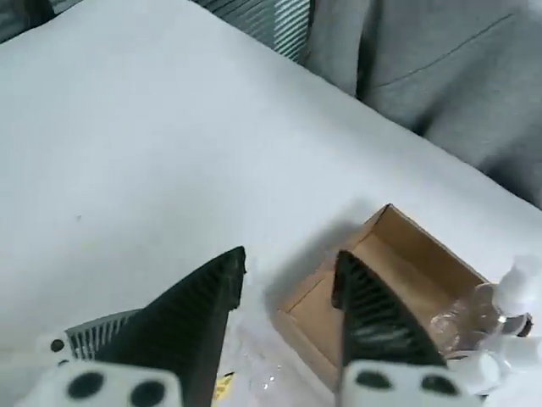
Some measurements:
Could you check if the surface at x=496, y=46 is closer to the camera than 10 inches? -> No.
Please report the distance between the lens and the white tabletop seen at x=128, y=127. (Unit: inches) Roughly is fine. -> 19
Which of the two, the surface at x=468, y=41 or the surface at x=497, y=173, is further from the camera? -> surface at x=497, y=173
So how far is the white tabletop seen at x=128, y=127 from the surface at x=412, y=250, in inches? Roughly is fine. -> 14
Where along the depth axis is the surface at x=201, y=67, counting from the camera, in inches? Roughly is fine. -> 21
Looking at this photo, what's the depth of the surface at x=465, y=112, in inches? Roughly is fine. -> 16
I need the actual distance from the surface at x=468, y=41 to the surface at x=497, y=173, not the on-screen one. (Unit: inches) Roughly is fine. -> 6
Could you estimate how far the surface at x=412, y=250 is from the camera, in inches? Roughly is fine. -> 15
